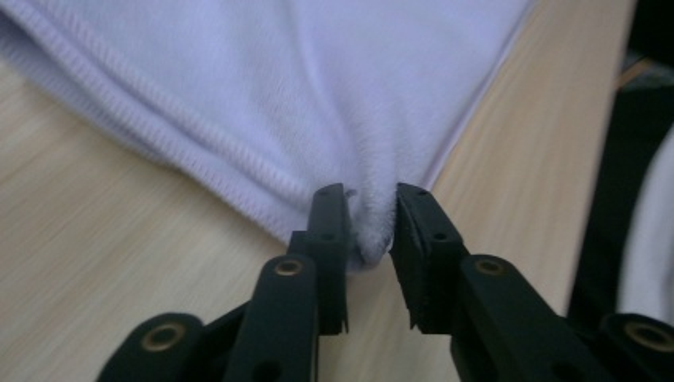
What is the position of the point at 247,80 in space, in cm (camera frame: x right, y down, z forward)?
(-3.5, -4.3, 13.3)

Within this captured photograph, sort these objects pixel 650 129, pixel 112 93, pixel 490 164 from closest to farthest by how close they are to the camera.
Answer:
pixel 112 93, pixel 490 164, pixel 650 129

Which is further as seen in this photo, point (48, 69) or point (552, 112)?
point (552, 112)

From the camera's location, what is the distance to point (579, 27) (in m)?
0.240

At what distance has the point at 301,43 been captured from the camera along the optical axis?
0.153 m

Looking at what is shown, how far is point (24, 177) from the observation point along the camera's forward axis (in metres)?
0.125

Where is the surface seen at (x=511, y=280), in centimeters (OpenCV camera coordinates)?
(3.3, 1.7, 6.5)

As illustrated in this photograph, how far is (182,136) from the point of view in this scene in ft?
0.366

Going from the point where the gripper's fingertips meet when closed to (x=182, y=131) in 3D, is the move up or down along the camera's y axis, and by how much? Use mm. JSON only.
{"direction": "up", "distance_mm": 27}

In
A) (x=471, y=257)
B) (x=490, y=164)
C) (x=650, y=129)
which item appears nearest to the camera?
(x=471, y=257)

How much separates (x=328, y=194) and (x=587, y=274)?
0.200 meters

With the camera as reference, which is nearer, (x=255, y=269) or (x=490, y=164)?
(x=255, y=269)

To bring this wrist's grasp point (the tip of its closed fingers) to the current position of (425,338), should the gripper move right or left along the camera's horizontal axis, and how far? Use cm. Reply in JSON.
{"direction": "right", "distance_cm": 2.3}

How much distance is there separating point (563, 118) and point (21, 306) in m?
0.256

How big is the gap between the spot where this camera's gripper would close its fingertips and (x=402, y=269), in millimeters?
28

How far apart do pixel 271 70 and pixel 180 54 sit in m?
0.035

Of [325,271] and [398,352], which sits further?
[398,352]

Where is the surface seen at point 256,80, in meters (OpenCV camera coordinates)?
(-0.031, -0.043, 0.134)

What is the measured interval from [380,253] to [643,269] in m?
0.194

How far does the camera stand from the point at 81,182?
0.128 m

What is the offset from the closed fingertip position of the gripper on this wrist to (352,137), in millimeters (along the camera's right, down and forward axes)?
(-4, -27, 14)

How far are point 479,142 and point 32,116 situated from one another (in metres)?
0.198

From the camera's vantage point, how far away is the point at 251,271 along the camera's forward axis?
0.123 metres

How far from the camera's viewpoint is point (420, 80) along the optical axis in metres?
0.170

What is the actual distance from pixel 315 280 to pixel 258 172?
53mm

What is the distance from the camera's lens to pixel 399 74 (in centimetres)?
16.8

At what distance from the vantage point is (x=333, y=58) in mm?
159
